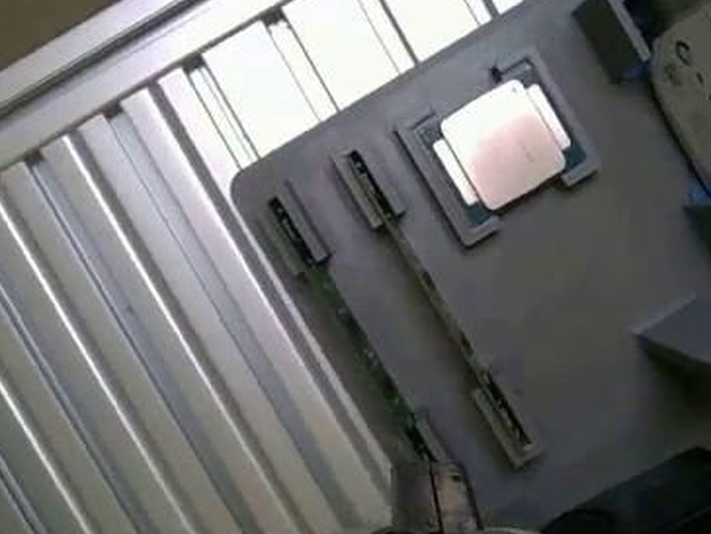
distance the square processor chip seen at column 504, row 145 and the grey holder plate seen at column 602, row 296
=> 7.6 cm
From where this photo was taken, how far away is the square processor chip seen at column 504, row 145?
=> 30.6 cm
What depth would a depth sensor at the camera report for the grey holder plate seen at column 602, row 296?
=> 32.1 cm
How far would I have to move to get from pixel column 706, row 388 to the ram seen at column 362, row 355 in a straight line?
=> 14.6 cm
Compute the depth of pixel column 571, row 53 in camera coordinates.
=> 31.7 cm
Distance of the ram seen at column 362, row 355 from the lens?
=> 32.1 cm
